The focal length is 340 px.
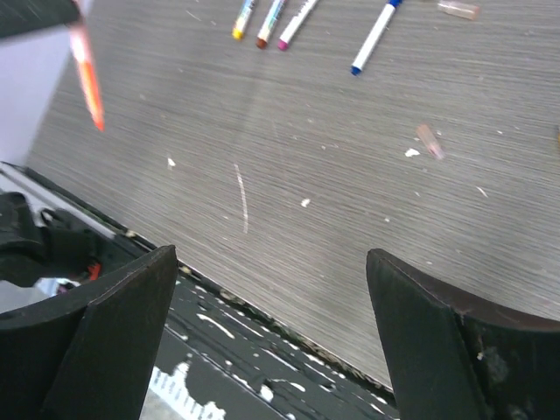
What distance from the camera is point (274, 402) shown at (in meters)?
0.315

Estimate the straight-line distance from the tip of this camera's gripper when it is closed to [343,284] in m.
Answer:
0.177

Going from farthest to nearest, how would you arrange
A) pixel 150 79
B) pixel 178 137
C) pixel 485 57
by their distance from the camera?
pixel 150 79, pixel 178 137, pixel 485 57

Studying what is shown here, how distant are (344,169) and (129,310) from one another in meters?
0.260

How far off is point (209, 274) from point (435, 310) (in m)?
0.311

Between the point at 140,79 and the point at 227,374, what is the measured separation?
405mm

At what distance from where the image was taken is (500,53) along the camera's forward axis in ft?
0.932

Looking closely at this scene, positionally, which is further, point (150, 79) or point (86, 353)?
point (150, 79)

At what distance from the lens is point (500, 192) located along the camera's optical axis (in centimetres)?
26.7

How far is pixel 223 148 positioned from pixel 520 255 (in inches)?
11.81

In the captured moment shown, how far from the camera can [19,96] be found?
0.590 m

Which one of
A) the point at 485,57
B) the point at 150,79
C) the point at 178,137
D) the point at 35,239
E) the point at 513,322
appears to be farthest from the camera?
the point at 150,79

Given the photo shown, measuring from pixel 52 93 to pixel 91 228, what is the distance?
0.286 meters

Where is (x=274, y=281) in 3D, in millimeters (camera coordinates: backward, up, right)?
(-338, -66, -1)

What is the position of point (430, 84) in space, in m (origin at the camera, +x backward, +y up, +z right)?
(-0.306, 0.116, 0.139)

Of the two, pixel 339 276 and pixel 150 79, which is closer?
pixel 339 276

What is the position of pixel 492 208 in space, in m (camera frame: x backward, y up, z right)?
(-0.268, 0.004, 0.170)

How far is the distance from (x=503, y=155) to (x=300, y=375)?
25.3 centimetres

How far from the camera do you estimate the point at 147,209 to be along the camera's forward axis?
1.416ft

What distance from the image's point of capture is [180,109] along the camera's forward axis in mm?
436

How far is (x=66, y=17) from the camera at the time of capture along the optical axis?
197mm

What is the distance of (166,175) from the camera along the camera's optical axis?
42.7 centimetres

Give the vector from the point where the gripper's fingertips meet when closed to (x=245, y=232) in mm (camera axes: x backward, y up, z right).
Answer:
(-213, -1, -29)

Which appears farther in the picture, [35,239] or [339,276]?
[35,239]

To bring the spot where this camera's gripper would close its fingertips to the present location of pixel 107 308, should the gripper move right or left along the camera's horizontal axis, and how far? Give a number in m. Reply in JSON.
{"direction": "left", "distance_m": 0.042}

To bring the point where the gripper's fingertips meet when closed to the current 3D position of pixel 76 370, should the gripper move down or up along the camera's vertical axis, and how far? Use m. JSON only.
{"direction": "down", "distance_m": 0.017}

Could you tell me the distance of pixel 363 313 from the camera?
296 millimetres
